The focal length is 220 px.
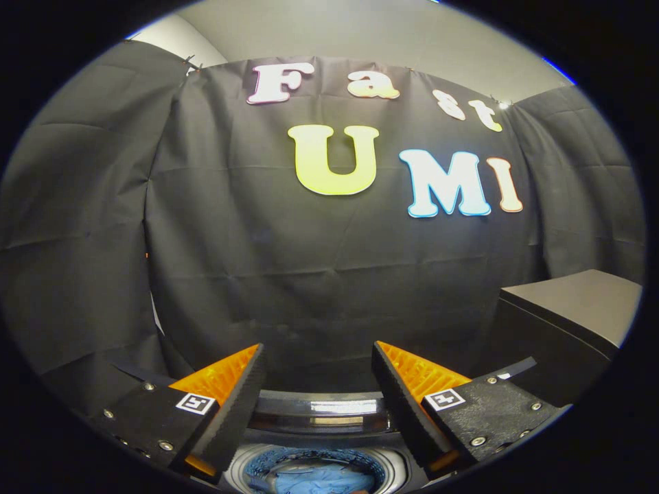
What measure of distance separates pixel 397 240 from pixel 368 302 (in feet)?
0.85

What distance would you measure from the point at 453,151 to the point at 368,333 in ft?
2.92

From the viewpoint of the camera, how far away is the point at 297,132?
0.71 metres

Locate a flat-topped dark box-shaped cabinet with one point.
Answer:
(569,309)

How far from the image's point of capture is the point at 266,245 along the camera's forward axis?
2.206ft

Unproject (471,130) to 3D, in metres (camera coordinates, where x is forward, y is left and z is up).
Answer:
(0.768, -0.679, 0.648)

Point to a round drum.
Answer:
(316, 462)

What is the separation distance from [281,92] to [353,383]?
1354 millimetres

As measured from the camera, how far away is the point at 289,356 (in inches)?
26.54

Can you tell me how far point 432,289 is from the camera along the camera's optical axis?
2.453 ft

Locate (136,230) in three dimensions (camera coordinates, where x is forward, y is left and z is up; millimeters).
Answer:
(459, 539, 60)

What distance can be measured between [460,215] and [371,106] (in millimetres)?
617

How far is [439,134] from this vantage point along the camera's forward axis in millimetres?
754

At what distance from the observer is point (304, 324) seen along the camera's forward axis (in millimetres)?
693

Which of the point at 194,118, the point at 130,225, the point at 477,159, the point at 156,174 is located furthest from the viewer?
the point at 477,159

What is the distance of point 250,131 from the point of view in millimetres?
660

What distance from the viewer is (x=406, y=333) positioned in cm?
73.9

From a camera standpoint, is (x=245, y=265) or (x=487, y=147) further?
(x=487, y=147)

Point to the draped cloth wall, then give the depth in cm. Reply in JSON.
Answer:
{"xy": [322, 274], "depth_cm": 71.1}

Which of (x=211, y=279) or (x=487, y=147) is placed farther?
(x=487, y=147)
